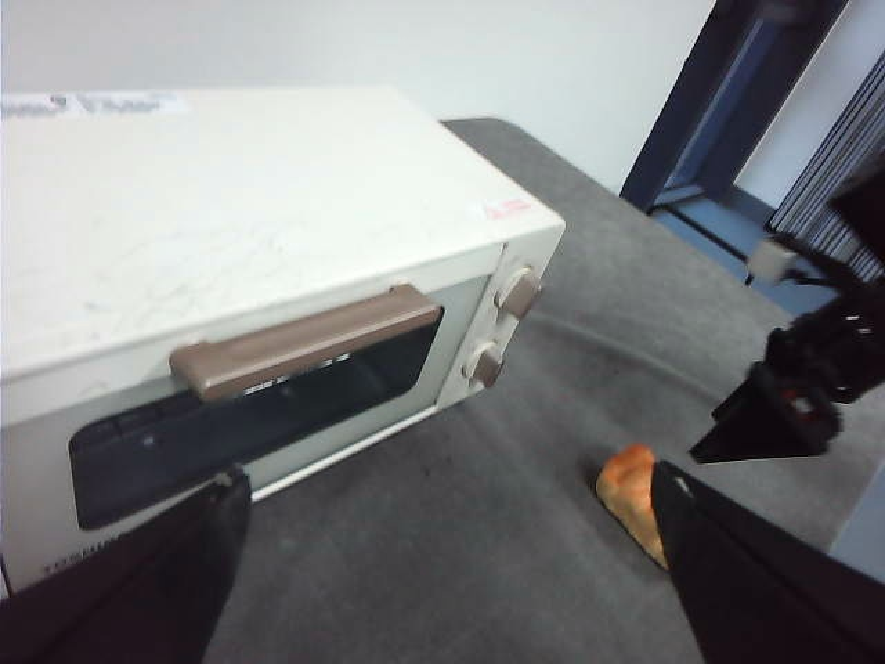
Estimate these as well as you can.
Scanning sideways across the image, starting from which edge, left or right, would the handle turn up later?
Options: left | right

right

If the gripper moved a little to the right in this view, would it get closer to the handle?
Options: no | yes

no

